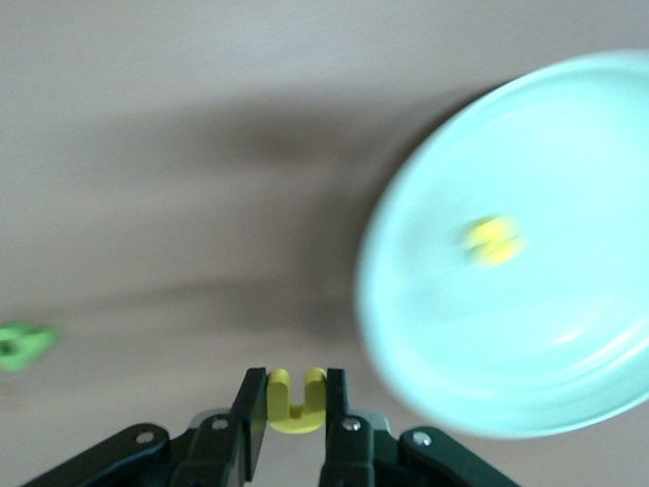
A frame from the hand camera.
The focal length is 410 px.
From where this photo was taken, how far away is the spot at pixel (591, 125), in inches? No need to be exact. Somewhere near 8 inches.
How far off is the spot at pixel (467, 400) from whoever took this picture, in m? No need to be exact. It's about 0.24 metres away.
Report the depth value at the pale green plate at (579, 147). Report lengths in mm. 197 millimetres or so.
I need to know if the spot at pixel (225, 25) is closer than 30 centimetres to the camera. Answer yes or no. yes
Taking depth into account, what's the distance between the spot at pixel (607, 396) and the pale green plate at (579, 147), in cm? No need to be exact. Best guess: 14 centimetres.
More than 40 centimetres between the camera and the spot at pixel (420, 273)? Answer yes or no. no
